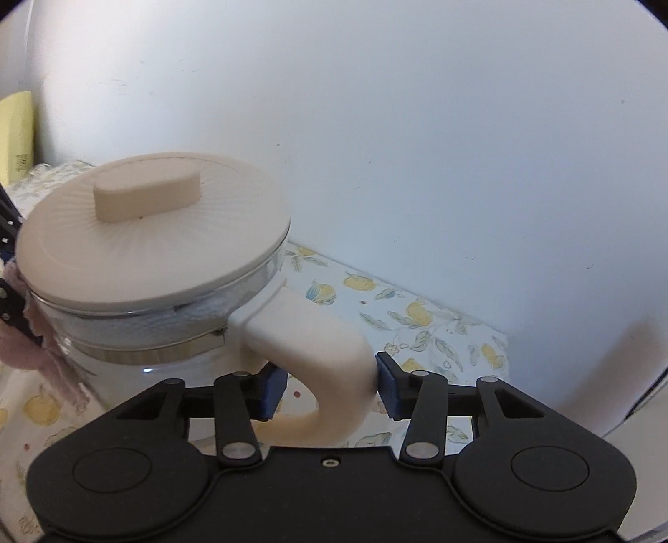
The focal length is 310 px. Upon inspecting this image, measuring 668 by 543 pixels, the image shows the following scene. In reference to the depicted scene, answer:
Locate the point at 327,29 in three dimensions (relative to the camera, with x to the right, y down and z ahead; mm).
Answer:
(-6, -314, 273)

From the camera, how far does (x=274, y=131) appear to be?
0.375 meters

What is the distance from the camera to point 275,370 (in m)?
0.106

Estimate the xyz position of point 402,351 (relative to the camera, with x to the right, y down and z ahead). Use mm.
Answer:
(77, 69, 332)

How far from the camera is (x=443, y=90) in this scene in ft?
0.913

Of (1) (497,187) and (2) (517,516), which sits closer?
(2) (517,516)

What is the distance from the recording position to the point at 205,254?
9.4cm

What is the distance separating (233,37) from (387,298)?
428 mm

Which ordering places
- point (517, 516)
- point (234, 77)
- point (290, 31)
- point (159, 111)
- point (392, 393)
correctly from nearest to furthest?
point (517, 516)
point (392, 393)
point (290, 31)
point (234, 77)
point (159, 111)

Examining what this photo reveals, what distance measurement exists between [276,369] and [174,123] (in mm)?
495

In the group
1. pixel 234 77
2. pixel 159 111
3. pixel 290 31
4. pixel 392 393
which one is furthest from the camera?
pixel 159 111

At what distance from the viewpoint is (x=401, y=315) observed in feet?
1.241

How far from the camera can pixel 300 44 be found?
0.294 meters

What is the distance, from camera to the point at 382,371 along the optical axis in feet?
0.369

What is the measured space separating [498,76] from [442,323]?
0.315 m

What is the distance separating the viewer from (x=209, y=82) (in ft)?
1.167

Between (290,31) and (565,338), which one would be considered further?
(565,338)

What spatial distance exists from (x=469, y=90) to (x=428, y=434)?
35.1 cm

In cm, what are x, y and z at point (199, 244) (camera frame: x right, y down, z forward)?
(-4.5, -1.5, 9.7)

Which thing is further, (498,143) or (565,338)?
(565,338)

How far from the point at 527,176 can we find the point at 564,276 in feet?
0.486

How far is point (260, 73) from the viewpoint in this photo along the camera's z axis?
330 millimetres

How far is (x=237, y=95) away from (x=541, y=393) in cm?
69.2
